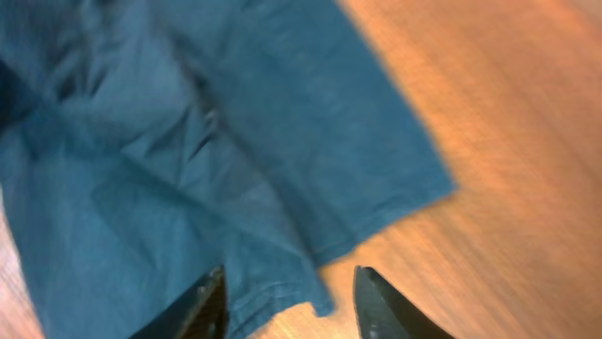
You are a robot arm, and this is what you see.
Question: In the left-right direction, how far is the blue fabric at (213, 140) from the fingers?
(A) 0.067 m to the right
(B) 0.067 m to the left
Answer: B

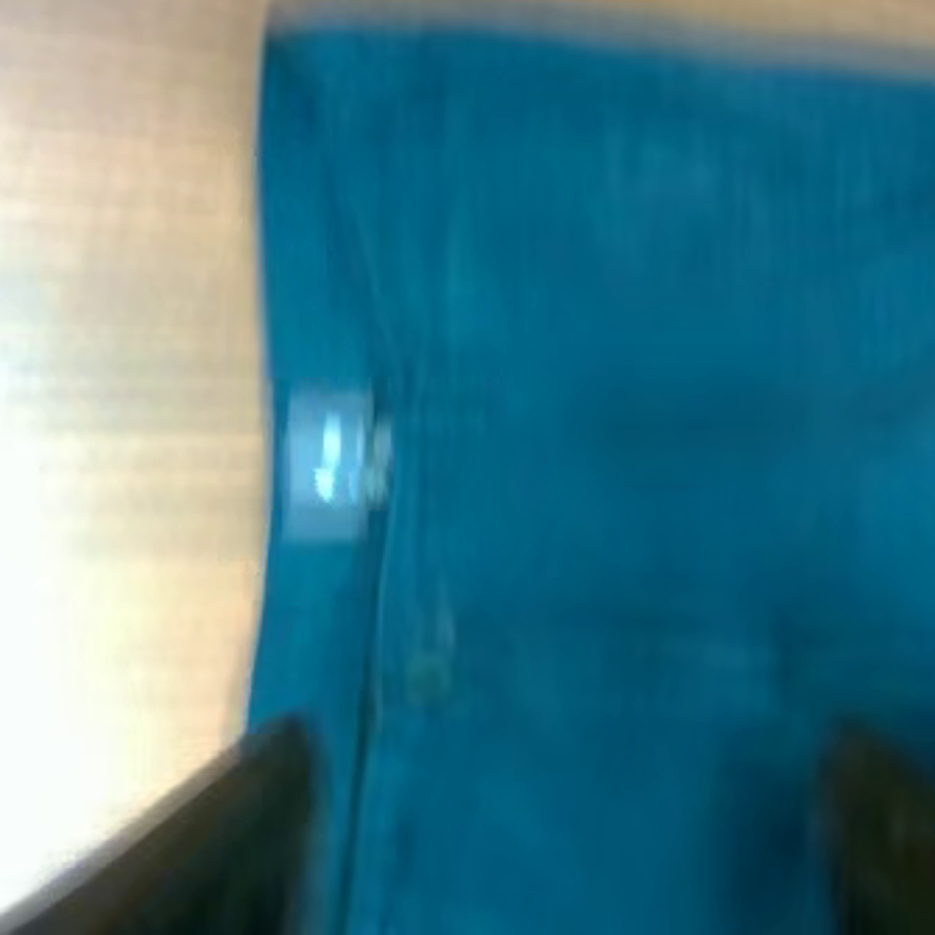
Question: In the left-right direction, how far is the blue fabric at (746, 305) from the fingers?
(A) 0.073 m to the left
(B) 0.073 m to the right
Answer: B

